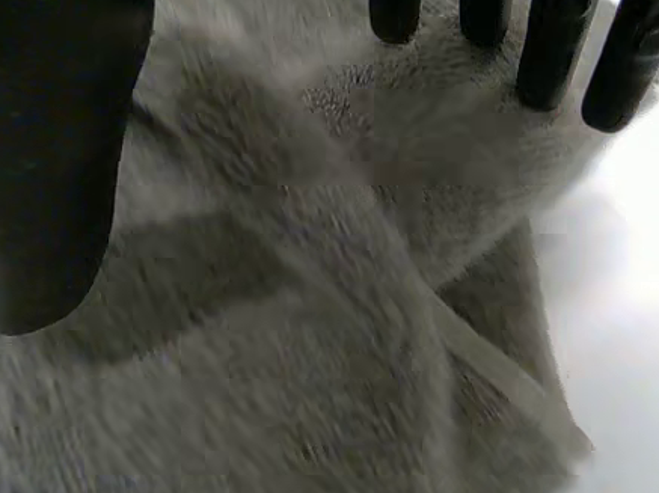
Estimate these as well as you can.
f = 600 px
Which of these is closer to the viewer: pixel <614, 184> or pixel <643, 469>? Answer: pixel <643, 469>
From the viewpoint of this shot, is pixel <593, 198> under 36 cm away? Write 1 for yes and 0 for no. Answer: 1
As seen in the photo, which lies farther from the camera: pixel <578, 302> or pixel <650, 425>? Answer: pixel <578, 302>
